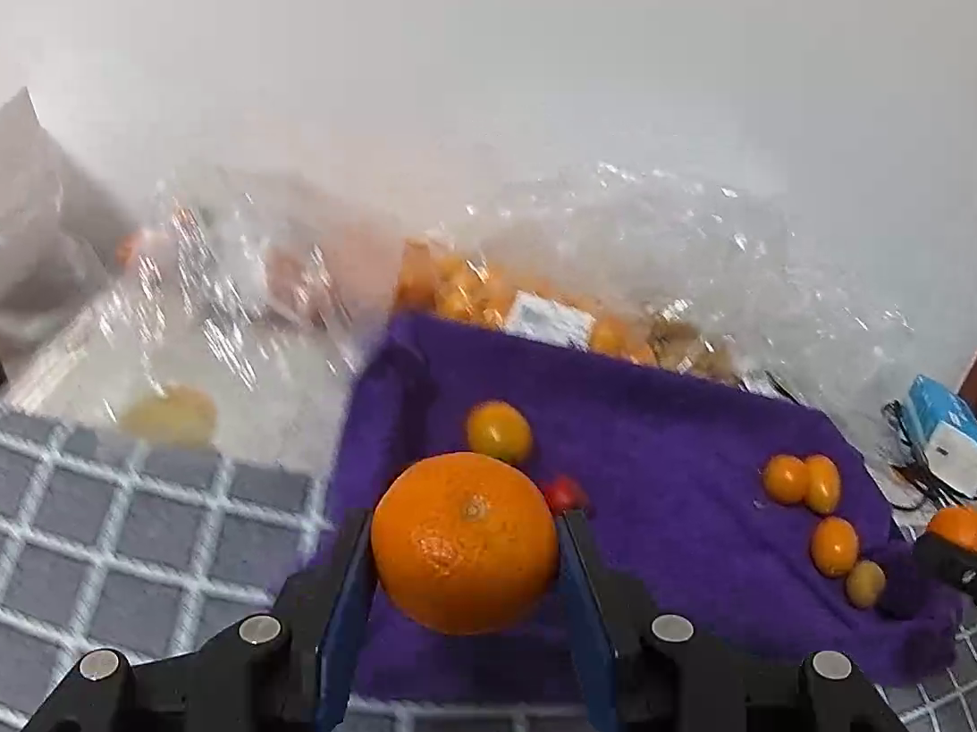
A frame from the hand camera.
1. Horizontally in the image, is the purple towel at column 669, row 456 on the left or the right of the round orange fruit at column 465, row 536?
right
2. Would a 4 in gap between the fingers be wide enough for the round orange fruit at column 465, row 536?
yes
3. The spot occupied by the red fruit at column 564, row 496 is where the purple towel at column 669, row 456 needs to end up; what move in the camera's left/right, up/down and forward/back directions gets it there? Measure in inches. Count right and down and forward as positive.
-3.2, +0.3, -3.0
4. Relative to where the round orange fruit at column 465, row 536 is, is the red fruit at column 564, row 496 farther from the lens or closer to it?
farther
